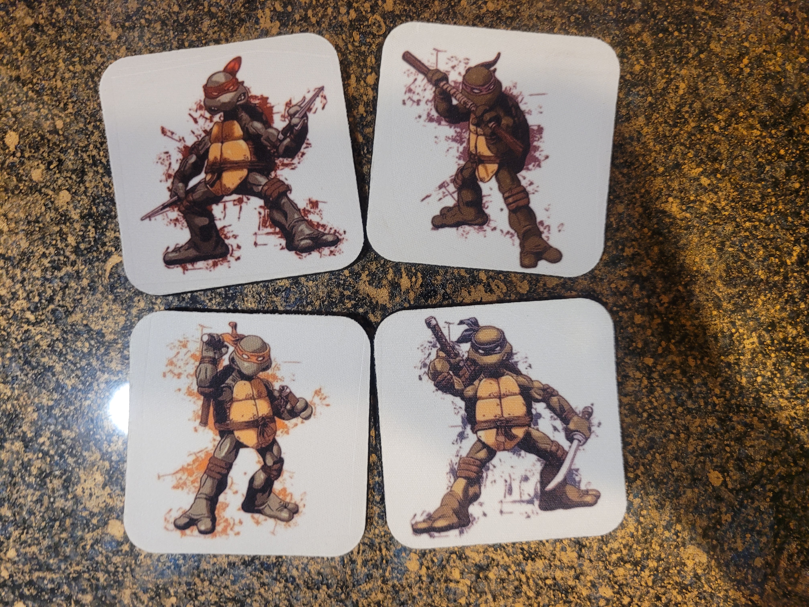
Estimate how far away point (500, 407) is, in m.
0.249
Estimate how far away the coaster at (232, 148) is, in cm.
25.0
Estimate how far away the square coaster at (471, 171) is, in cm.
25.2
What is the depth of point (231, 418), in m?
0.248
